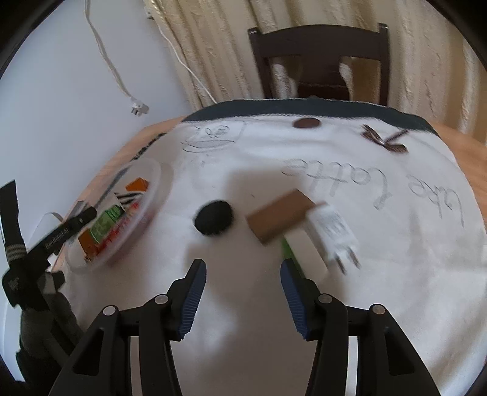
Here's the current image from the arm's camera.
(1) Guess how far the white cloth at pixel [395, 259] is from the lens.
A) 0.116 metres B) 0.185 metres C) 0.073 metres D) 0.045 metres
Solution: A) 0.116 metres
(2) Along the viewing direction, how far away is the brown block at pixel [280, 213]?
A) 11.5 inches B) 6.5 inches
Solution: B) 6.5 inches
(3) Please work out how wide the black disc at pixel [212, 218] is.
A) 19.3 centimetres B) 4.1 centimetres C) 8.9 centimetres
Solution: B) 4.1 centimetres
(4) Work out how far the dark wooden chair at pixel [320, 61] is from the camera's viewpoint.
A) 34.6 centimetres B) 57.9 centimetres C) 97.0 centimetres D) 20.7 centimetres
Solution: A) 34.6 centimetres
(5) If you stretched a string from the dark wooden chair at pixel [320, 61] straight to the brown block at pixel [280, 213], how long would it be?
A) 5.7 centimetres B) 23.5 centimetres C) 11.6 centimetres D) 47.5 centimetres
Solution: D) 47.5 centimetres
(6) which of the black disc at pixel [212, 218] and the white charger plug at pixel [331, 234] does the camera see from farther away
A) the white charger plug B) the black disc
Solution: B) the black disc
